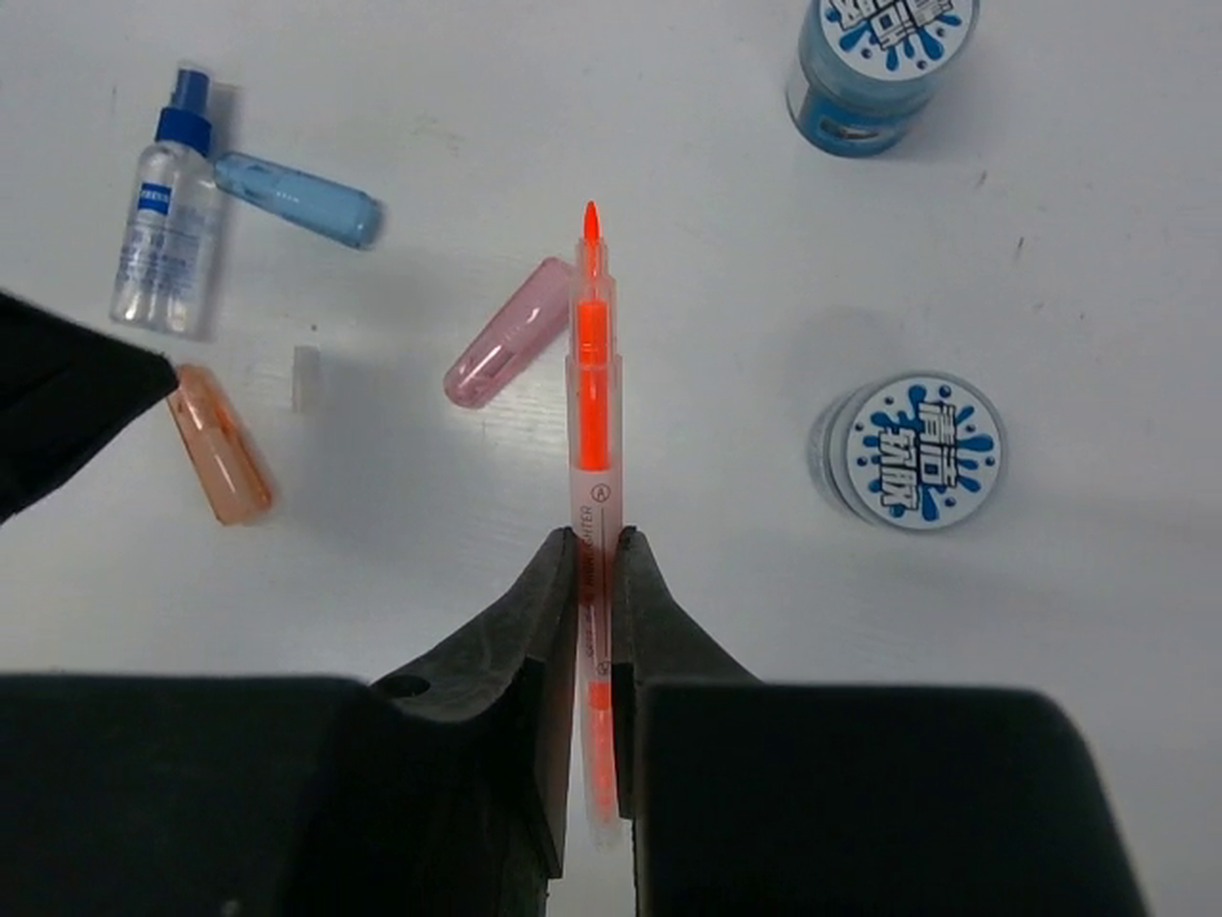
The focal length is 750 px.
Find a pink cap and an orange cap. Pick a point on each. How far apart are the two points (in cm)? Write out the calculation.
Pink cap: at (508, 337), depth ≈ 35.3 cm
Orange cap: at (224, 447), depth ≈ 36.4 cm
Difference across the image ≈ 15.1 cm
Depth difference = 36.4 − 35.3 = 1.1 cm
Distance = √(difference across the image² + depth difference²) = √(15.1² + 1.1²) = 15.1 cm
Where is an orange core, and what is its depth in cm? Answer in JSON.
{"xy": [594, 409], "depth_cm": 13.0}
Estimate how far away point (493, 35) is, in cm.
36.8
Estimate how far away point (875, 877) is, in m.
0.029
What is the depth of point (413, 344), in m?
0.369
